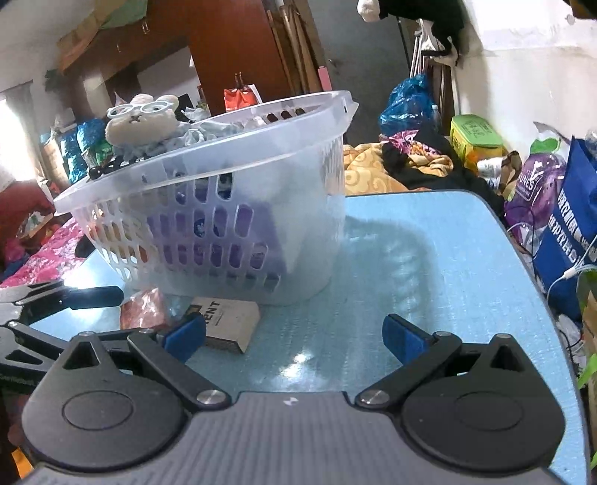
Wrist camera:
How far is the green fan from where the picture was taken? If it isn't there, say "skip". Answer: skip
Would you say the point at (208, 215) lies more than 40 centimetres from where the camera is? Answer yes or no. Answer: No
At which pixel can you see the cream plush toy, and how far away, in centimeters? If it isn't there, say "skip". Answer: (144, 121), 14.8 centimetres
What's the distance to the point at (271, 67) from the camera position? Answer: About 193.4 centimetres
